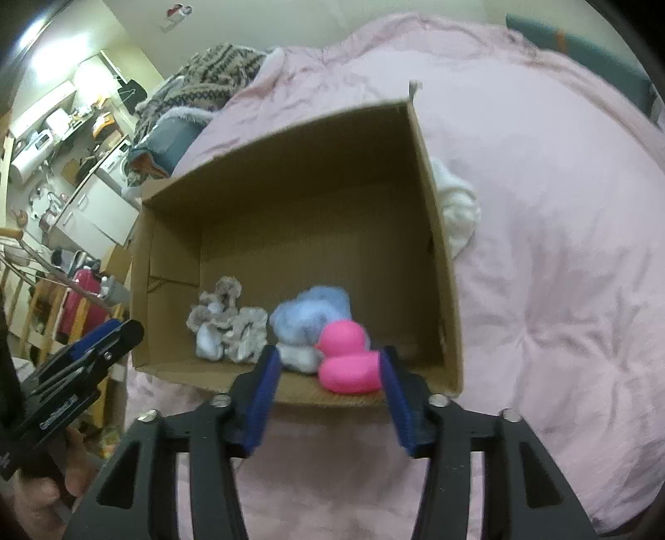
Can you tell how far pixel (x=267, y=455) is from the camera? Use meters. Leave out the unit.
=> 0.196
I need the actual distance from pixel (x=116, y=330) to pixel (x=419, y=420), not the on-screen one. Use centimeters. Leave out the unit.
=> 18.9
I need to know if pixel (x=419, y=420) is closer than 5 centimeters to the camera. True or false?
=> false
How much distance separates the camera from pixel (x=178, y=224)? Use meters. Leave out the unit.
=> 0.271
